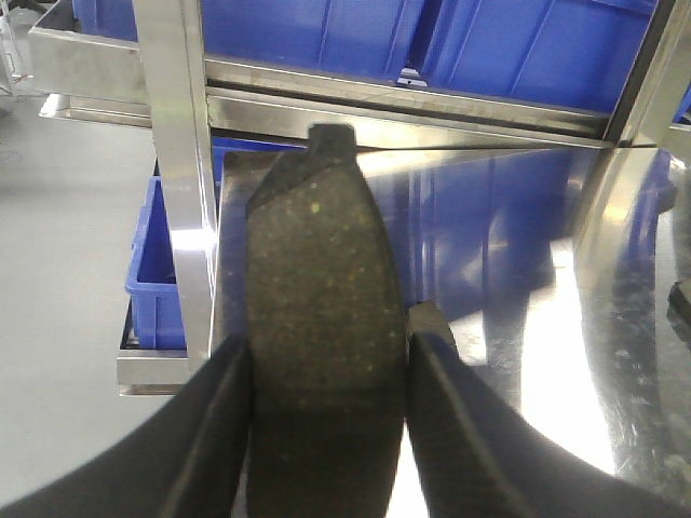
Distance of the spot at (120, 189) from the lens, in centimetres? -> 204.1 centimetres.
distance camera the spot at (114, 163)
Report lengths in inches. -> 86.3 inches.
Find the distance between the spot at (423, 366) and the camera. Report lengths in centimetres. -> 10.4 centimetres.
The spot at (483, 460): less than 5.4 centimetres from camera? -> No.
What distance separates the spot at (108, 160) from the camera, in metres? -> 2.207 metres.
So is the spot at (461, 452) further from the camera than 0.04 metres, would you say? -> Yes.
